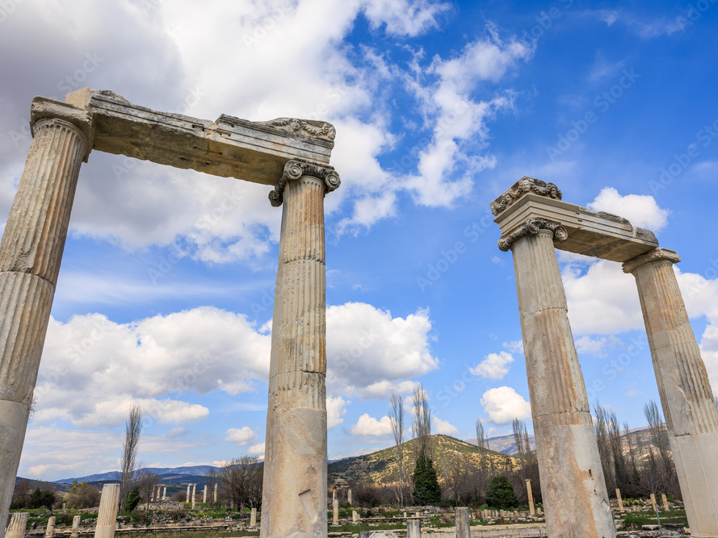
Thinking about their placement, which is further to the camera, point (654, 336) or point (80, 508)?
point (80, 508)

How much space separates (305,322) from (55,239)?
168 inches

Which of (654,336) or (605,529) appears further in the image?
(654,336)

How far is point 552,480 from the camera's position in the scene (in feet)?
29.5

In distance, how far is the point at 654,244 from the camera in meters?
12.8

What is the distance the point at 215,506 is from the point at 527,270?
187ft

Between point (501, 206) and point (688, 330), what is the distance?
246 inches

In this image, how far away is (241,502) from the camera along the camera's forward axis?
139 feet

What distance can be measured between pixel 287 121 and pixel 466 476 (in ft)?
200

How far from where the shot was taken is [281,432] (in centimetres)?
731

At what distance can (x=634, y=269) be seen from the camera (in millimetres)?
13546

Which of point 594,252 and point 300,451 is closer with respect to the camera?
point 300,451

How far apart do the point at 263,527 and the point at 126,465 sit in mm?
51378

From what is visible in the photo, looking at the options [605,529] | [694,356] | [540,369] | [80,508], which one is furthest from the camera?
[80,508]

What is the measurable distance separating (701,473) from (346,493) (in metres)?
52.2

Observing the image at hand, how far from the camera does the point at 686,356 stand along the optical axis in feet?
39.0

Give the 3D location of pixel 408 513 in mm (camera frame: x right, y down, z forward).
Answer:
(3989, 19756, 36623)

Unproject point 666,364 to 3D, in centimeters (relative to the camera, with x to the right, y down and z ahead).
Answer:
(845, 264, 1226)

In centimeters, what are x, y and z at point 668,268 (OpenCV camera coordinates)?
(895, -2, 1291)

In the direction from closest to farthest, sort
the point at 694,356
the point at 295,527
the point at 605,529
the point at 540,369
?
the point at 295,527
the point at 605,529
the point at 540,369
the point at 694,356

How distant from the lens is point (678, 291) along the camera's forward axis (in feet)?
41.5

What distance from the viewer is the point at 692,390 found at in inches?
454

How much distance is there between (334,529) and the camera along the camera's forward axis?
94.7 ft
